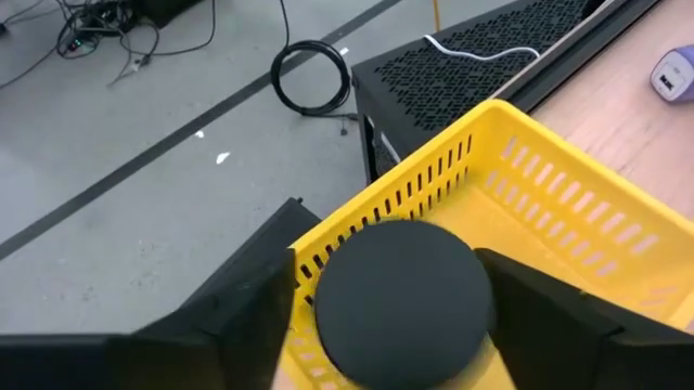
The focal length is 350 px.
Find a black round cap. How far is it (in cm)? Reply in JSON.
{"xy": [401, 298], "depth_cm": 8.6}
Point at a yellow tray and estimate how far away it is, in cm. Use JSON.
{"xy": [564, 185], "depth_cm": 16.5}
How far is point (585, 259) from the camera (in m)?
0.175
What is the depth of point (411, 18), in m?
1.629
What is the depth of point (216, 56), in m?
1.635
